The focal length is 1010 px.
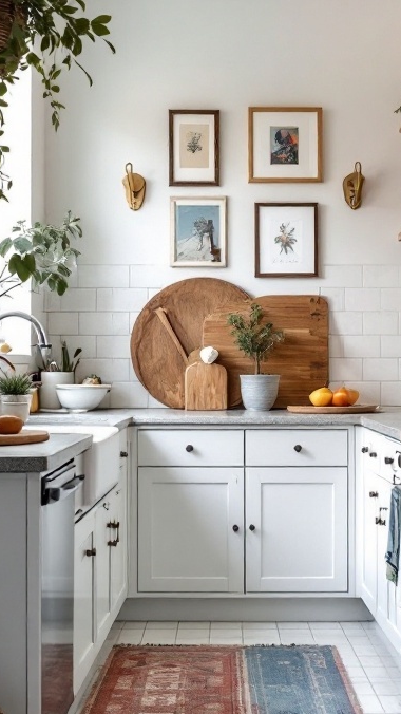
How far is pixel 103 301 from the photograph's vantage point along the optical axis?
482 centimetres

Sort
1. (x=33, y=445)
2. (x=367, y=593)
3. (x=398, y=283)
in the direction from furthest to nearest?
(x=398, y=283)
(x=367, y=593)
(x=33, y=445)

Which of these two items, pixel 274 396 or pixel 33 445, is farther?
pixel 274 396

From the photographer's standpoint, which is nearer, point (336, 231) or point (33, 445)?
point (33, 445)

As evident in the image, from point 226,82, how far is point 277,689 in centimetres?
281

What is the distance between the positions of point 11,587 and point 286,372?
2493 mm

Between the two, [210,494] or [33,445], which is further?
[210,494]

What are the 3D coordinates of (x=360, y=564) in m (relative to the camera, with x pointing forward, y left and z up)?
(4.13, -0.66, -0.85)

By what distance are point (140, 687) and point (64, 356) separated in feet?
5.83

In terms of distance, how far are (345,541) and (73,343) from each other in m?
1.59

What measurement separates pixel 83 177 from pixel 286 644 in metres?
2.34

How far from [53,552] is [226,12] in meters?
3.09

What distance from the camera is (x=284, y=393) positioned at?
15.6 ft

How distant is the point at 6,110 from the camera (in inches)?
176

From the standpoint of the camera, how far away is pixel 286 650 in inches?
152

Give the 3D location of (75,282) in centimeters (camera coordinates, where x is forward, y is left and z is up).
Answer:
(481, 59, 35)

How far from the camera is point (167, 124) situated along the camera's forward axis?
190 inches

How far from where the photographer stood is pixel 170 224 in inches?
189

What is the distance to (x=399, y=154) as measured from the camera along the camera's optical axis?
478cm

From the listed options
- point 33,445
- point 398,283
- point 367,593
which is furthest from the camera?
point 398,283

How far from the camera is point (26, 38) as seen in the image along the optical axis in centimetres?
269

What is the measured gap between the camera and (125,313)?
4817 mm

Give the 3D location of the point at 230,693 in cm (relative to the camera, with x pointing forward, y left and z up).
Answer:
(335, -10, -112)
